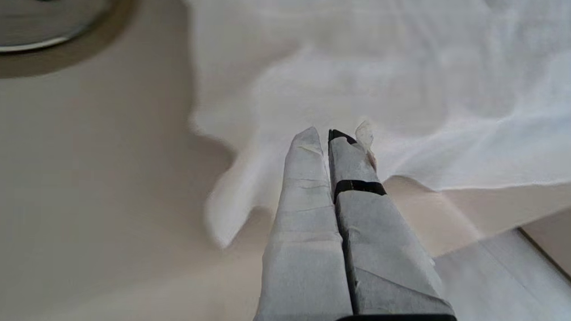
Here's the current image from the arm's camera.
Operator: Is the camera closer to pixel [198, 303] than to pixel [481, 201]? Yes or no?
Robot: Yes.
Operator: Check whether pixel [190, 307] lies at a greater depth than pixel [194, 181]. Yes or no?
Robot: No.
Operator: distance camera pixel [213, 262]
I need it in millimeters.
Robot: 360
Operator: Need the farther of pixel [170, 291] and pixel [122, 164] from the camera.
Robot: pixel [122, 164]
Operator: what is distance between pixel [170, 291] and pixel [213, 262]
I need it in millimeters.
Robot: 46
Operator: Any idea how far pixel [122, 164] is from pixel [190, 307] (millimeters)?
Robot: 165
